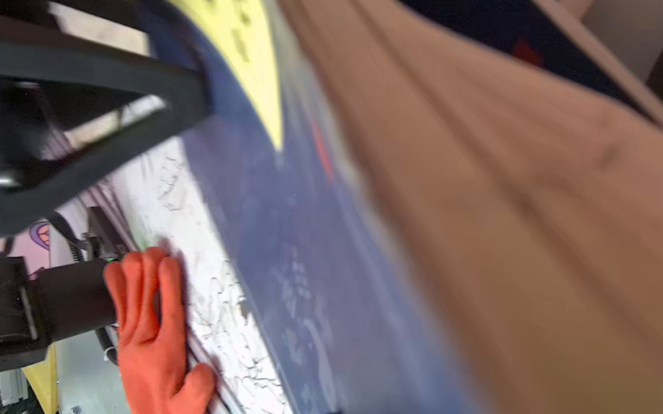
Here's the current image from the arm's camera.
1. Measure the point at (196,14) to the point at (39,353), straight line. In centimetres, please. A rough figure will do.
approximately 35 centimetres
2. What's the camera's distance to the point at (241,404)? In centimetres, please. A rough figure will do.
approximately 29 centimetres
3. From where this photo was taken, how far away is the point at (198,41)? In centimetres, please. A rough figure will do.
approximately 14 centimetres
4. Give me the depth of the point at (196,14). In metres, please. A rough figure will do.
approximately 0.13 metres
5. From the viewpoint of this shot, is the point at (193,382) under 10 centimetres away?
no
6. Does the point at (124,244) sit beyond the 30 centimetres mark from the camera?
yes
